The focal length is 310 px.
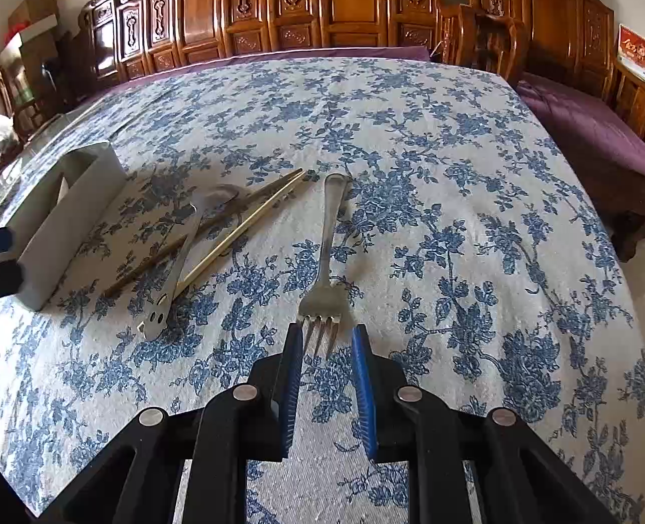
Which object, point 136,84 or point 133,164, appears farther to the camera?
point 136,84

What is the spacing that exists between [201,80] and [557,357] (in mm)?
717

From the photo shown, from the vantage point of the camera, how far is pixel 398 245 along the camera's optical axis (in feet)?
0.70

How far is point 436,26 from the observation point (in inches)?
32.26

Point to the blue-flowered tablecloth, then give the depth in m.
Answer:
(428, 220), 0.227 m

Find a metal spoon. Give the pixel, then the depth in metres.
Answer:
(178,266), 0.220 metres

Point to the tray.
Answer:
(73,216)

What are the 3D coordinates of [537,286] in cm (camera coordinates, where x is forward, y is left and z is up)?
(18.0, -15.2, -1.8)

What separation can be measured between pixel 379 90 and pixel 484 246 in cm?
30.7

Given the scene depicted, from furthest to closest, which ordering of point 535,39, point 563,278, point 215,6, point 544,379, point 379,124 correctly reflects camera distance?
point 215,6, point 535,39, point 379,124, point 563,278, point 544,379

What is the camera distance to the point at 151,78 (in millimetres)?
1100

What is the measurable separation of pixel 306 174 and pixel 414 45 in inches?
41.61

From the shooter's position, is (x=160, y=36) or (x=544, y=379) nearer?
(x=544, y=379)

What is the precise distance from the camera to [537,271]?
0.616 ft

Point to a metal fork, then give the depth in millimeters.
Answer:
[325, 246], 219 millimeters

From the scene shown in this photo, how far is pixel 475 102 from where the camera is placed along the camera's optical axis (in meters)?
0.37

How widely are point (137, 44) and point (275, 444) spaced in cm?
183.3

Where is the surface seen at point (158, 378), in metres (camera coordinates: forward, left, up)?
(0.165, 0.103, -0.073)

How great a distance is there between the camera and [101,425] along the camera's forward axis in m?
0.14

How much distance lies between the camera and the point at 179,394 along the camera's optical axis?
158 mm

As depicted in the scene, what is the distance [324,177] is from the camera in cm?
27.0
